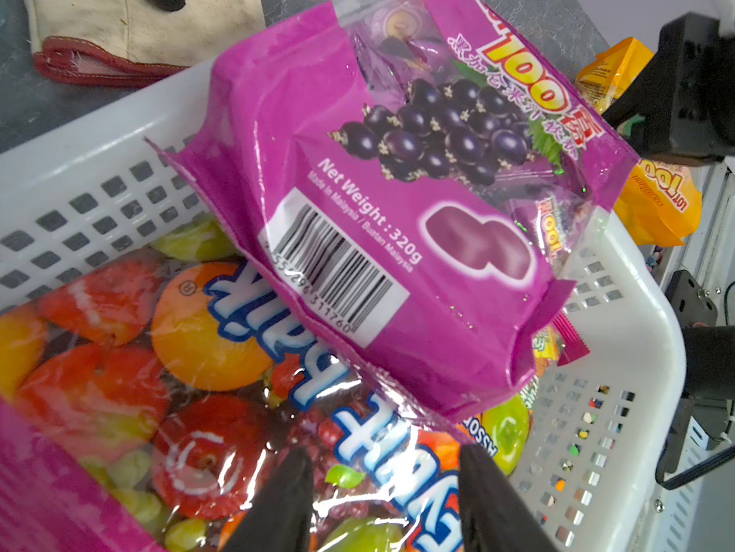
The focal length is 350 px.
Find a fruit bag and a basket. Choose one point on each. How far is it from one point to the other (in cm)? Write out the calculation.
Fruit bag: at (410, 171), depth ≈ 11.6 cm
Basket: at (72, 199), depth ≈ 11.8 cm
Difference across the image ≈ 11.4 cm
Depth difference = 11.8 − 11.6 = 0.2 cm
Straight-line distance = √(difference across the image² + depth difference²) = √(11.4² + 0.2²) = 11.4 cm
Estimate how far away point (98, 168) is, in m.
0.117
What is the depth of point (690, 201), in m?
0.332
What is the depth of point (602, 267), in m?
0.217
